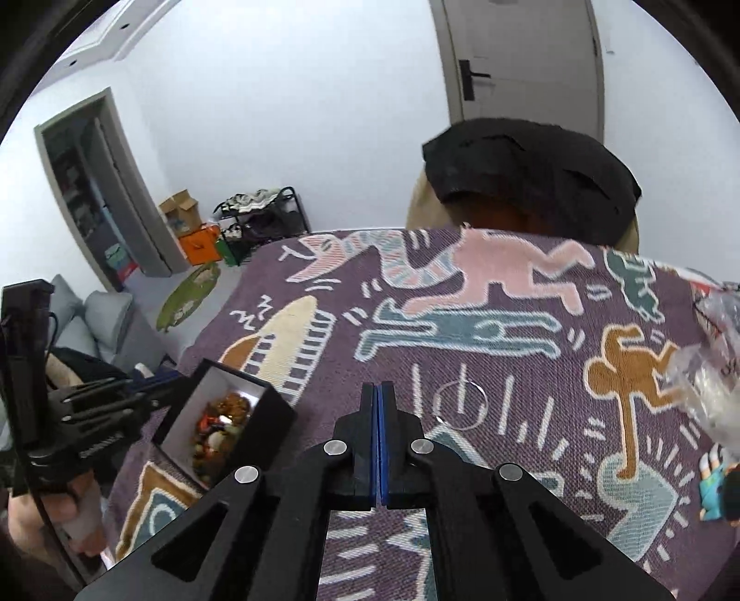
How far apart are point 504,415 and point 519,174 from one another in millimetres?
467

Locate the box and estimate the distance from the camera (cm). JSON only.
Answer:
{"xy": [278, 409], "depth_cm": 23.8}

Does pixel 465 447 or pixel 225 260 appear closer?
pixel 465 447

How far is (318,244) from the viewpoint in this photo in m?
0.455

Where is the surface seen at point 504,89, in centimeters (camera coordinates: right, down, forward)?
(65.1, -114.5, 97.1)

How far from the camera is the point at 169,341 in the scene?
62.40 inches

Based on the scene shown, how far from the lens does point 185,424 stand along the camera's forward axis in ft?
0.780

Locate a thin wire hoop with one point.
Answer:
(460, 406)

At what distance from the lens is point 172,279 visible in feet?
7.366

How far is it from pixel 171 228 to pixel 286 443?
266.5 centimetres

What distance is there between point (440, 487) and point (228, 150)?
217.5cm

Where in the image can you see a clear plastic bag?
(707, 379)

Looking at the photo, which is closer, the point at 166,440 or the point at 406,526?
the point at 406,526

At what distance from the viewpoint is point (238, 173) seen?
5.501ft

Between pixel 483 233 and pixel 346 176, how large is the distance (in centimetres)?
146.5

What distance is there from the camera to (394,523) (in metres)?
0.181

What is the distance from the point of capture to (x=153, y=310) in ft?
6.366

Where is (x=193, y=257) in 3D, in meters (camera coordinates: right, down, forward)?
(-1.695, -0.566, 2.233)

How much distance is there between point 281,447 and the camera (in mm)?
244

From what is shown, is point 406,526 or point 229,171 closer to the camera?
point 406,526
